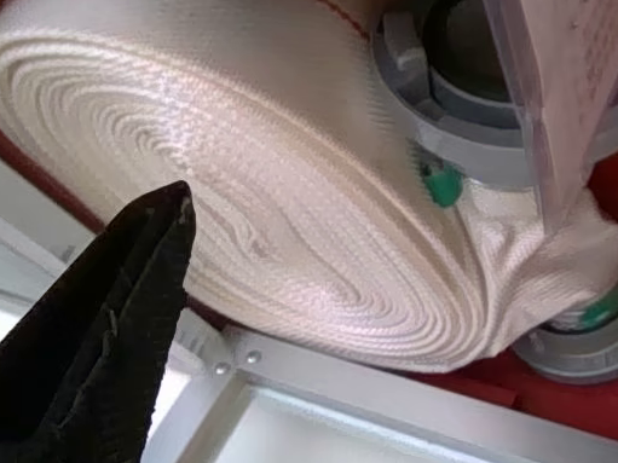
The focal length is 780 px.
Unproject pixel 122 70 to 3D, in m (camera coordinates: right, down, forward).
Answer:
(-0.061, -0.054, 0.276)

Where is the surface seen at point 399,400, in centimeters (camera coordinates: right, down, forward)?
(5.1, 9.5, 44.1)

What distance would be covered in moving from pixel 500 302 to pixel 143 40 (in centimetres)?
19.5

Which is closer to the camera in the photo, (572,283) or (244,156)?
(244,156)

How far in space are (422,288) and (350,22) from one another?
128mm

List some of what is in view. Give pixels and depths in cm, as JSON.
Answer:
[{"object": "hose roll", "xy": [230, 162], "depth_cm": 31.5}]

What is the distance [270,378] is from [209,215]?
5.75 inches

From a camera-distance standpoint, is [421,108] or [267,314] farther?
[267,314]

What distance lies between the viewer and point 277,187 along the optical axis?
0.324 metres

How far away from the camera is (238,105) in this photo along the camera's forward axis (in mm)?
269

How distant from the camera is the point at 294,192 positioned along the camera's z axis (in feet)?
1.063

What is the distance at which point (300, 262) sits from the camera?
1.296 ft

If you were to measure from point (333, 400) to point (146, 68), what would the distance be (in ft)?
0.828

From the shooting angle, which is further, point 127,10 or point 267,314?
point 267,314

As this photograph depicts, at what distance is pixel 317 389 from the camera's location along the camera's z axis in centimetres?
46.6

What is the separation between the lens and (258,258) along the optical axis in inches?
16.02

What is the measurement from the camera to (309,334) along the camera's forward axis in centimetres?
48.2

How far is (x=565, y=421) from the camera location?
0.452 meters
